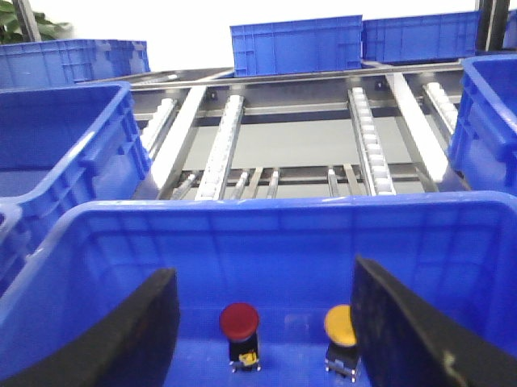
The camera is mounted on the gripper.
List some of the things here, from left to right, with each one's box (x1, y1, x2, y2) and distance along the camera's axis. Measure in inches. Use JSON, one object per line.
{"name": "blue plastic bin", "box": [0, 192, 517, 387], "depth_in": 16.4}
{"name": "blue plastic bin", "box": [0, 40, 149, 89], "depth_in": 55.5}
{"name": "blue plastic bin", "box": [0, 82, 150, 248], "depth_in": 29.8}
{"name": "metal roller rack", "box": [132, 62, 469, 200], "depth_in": 31.8}
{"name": "blue plastic bin", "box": [230, 16, 362, 77], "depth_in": 52.2}
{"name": "blue plastic bin", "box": [362, 11, 480, 63], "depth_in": 61.9}
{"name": "blue plastic bin", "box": [448, 55, 517, 194], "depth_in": 21.6}
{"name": "blue plastic bin", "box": [503, 10, 517, 48], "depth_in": 64.2}

